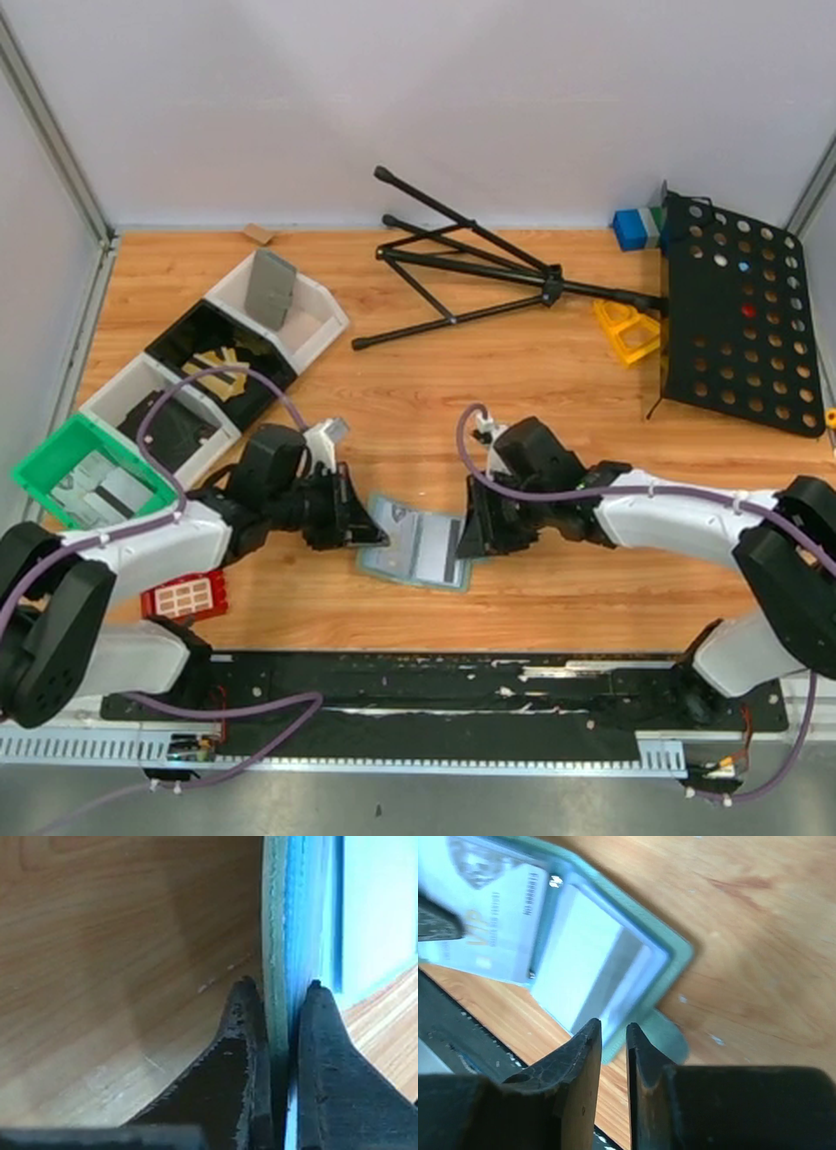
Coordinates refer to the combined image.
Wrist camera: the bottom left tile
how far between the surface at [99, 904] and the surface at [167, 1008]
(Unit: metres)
0.036 m
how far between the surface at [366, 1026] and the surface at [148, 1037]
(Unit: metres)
0.094 m
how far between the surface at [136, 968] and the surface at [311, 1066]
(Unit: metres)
0.072 m
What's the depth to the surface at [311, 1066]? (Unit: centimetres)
9.9 cm
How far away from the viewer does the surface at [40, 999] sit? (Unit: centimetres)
14.8 cm
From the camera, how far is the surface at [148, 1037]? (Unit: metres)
0.172 m
